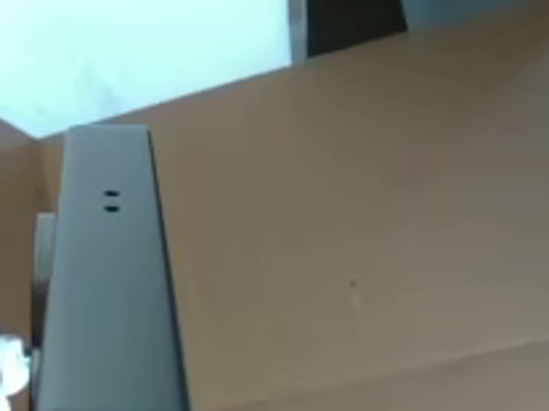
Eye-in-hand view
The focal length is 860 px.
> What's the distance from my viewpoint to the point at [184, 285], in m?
1.135m
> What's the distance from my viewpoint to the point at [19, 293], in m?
0.946m
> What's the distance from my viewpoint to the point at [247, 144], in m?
1.143m
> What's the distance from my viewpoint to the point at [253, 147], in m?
1.142m
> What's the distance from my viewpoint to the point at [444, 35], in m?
1.135m
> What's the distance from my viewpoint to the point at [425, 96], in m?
1.127m
